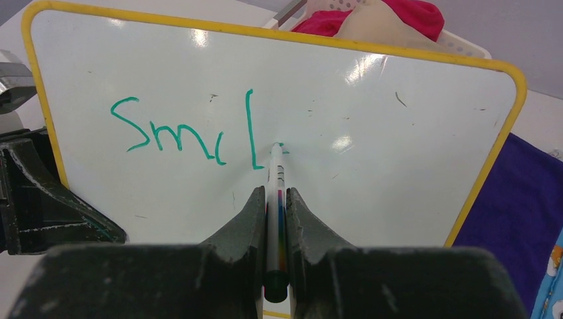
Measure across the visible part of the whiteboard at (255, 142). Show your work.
True span ≈ 34.1 cm
Opposite edges: (45, 115), (486, 173)
Span in pixels = √((486 - 45)² + (173 - 115)²) = 445 px
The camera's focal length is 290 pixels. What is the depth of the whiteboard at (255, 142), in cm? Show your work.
Depth = focal length · true span / span in pixels = 290 · 34.1 / 445 = 22.2 cm
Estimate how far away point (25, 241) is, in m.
0.246
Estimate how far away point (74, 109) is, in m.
0.217
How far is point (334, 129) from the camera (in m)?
0.211
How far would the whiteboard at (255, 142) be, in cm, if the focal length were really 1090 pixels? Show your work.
Depth = focal length · true span / span in pixels = 1090 · 34.1 / 445 = 83.5 cm
